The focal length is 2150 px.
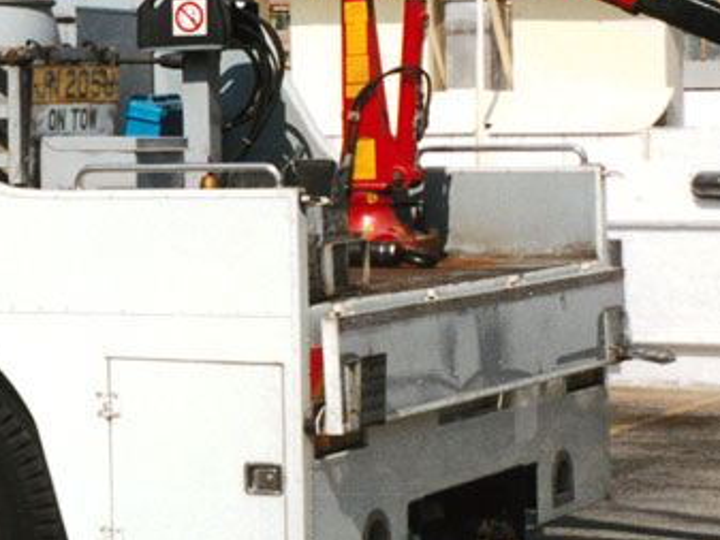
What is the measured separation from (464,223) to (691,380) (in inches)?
269

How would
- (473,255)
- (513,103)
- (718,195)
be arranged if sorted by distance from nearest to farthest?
(473,255) < (718,195) < (513,103)

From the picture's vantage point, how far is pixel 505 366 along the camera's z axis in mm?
7040

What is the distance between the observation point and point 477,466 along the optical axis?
7016mm

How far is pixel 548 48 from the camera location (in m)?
21.0

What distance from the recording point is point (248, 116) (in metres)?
8.70

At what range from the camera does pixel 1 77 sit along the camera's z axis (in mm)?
7370

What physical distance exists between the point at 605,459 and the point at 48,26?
2587 mm

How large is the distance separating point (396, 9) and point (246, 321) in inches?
614

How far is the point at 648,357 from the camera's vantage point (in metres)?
8.39

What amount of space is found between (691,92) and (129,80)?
17.0 m

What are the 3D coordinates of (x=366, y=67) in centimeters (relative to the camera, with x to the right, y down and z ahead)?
(3, -96, 1018)

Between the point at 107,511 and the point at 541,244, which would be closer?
the point at 107,511

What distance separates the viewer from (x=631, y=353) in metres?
8.03

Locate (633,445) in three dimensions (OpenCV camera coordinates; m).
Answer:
(1.56, 1.00, 12.43)

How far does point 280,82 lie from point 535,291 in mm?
1865

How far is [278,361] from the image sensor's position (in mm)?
5926

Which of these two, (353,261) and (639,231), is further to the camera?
(639,231)

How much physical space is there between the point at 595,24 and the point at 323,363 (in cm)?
1515

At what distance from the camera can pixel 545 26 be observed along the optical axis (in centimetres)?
2096

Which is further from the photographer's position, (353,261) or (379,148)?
(379,148)

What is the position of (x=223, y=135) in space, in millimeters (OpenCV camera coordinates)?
(-551, -543, 8672)

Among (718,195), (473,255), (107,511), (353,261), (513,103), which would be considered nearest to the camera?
(107,511)
